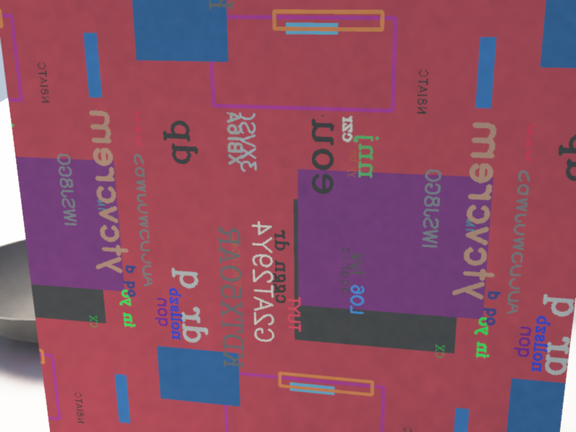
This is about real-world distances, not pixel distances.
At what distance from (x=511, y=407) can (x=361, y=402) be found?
0.194 feet

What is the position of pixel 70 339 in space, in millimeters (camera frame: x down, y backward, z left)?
(53, -340, 93)

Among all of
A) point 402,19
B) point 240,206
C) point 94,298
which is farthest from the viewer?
point 94,298

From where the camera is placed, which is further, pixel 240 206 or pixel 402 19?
pixel 240 206

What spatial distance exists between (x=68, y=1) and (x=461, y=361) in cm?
20.2

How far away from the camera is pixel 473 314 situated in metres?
0.30

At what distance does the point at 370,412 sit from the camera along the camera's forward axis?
0.32m

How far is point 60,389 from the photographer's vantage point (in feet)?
1.15

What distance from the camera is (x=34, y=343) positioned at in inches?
22.43

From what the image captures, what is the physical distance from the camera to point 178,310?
32.4 cm

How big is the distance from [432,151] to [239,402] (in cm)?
13.5

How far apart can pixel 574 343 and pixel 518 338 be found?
290mm

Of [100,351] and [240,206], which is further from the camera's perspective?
[100,351]

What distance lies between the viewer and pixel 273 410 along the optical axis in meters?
0.33

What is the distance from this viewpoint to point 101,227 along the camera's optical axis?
1.047 ft

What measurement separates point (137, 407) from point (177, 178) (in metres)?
0.11

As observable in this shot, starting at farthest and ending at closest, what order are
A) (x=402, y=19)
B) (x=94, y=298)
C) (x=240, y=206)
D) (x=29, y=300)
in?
(x=29, y=300) > (x=94, y=298) > (x=240, y=206) > (x=402, y=19)

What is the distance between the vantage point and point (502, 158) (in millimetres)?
278

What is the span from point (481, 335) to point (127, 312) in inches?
5.66

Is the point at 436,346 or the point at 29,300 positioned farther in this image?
the point at 29,300

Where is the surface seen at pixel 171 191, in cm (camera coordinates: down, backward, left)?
(-1.0, -30.8, 4.6)

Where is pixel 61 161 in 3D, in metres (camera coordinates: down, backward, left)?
(-0.022, -0.313, 0.090)

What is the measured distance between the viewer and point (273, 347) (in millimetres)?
321
